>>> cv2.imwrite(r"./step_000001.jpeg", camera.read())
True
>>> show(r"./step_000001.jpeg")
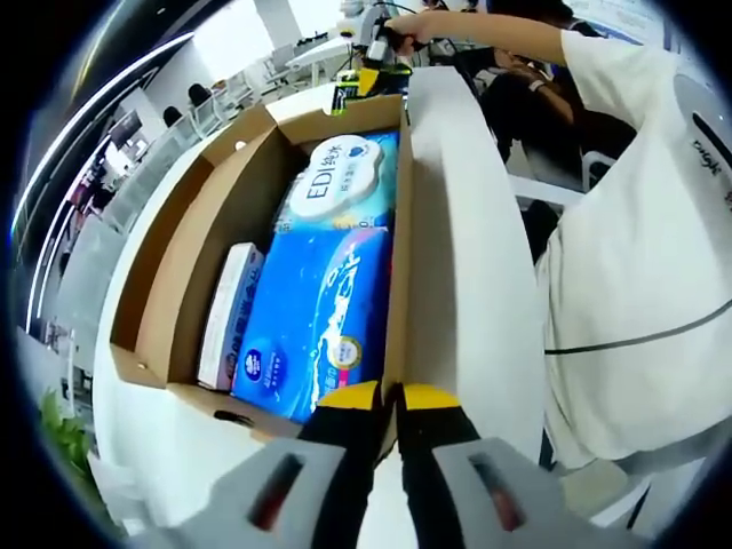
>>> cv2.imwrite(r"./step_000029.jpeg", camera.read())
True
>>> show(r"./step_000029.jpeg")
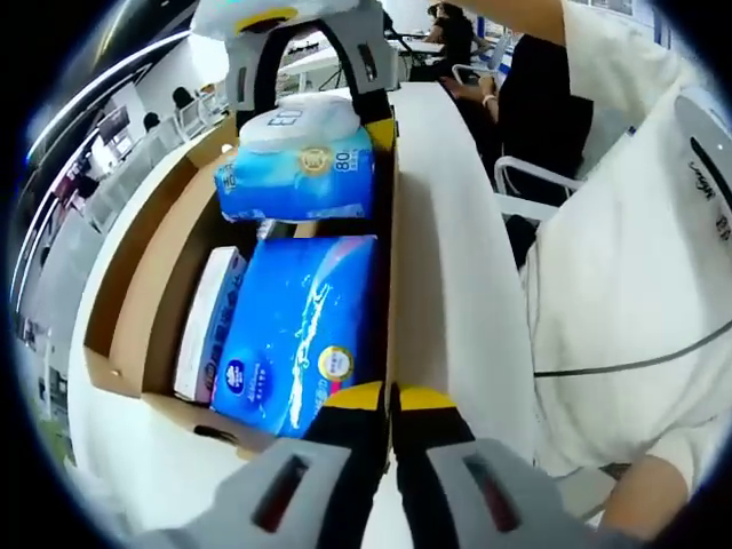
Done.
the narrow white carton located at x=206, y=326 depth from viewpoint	0.13 metres.
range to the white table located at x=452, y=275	0.21 metres.
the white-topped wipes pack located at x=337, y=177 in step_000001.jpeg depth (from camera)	0.19 metres.
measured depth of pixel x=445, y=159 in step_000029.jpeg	0.30 metres.
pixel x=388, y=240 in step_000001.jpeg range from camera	0.17 metres.
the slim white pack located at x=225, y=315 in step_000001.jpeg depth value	0.15 metres.
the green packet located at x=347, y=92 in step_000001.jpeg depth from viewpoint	0.27 metres.
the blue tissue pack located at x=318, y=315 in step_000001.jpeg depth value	0.14 metres.
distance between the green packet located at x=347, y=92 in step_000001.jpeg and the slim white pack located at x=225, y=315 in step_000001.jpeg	0.33 metres.
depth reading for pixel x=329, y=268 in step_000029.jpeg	0.15 metres.
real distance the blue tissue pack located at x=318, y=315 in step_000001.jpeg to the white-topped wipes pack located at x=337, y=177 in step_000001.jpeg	0.12 metres.
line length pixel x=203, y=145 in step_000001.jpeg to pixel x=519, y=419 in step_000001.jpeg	1.10 metres.
